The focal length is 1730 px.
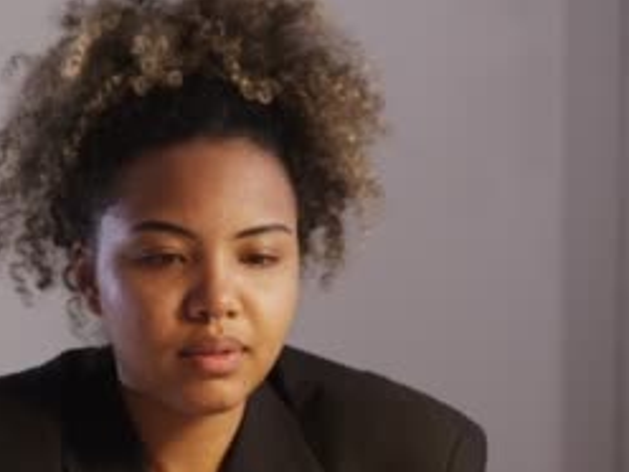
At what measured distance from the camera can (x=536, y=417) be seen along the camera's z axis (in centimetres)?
358

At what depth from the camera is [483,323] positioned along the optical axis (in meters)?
3.56

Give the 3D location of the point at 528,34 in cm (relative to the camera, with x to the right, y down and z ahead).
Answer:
(43, -41, 357)

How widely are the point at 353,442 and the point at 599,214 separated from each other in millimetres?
2157

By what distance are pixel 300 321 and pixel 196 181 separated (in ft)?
7.35

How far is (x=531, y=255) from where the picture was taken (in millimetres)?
3567

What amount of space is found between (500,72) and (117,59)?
2302mm

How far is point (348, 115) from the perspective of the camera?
52.9 inches

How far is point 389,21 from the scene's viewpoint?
138 inches

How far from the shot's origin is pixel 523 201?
3.57m

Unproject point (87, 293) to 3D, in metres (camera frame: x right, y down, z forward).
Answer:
(-0.17, 0.04, 1.32)

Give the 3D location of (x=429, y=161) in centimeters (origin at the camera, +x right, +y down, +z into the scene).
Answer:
(23, -15, 352)

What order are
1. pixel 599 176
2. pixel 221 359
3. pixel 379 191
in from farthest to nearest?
pixel 599 176 → pixel 379 191 → pixel 221 359

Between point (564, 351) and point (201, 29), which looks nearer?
point (201, 29)

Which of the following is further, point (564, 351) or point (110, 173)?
point (564, 351)

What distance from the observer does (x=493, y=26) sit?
11.7ft

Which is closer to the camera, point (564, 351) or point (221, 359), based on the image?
point (221, 359)

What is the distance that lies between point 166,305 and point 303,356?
0.87 ft

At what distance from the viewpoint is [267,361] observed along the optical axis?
1.19 metres

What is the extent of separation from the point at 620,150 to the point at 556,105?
0.30 metres

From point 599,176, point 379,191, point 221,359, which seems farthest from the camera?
point 599,176

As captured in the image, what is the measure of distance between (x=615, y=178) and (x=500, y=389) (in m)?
0.52

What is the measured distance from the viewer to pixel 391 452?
1309 millimetres
